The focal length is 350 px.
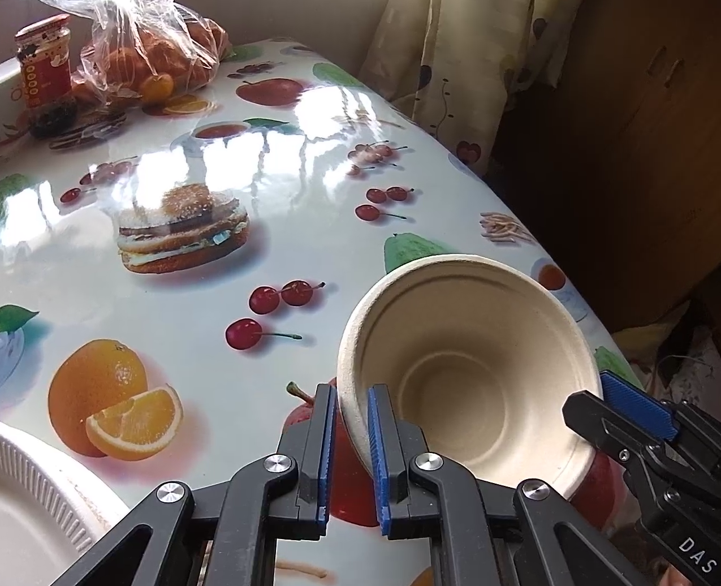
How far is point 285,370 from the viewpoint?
7.09 inches

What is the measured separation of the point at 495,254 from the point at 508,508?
9.61 inches

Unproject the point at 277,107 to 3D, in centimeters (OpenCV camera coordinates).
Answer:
(-9.0, -20.8, 34.4)

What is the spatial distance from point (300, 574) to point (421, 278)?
0.154 meters

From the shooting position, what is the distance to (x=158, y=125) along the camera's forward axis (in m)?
0.280

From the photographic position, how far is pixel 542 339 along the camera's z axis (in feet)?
0.555

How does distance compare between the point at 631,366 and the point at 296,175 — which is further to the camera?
the point at 631,366

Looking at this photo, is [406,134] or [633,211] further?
[633,211]

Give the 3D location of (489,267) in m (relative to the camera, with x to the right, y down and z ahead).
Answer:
(0.066, -0.013, 0.169)

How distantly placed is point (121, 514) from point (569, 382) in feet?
0.732

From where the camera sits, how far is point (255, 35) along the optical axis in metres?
0.487

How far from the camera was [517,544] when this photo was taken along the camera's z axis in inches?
2.36

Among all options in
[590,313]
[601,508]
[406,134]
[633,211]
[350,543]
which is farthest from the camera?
[633,211]

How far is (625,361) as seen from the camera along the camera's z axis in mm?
266

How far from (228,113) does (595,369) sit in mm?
386

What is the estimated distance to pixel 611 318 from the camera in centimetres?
78.5

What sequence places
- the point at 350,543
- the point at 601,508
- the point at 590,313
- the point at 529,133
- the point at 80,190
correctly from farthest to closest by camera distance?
the point at 529,133, the point at 590,313, the point at 80,190, the point at 601,508, the point at 350,543

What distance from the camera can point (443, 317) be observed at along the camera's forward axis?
177mm

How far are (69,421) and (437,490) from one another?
0.178 meters

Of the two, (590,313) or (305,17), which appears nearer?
(590,313)

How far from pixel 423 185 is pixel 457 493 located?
0.285 meters

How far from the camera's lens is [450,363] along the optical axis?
18.3cm

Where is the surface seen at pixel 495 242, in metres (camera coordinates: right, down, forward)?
(0.118, -0.045, 0.289)
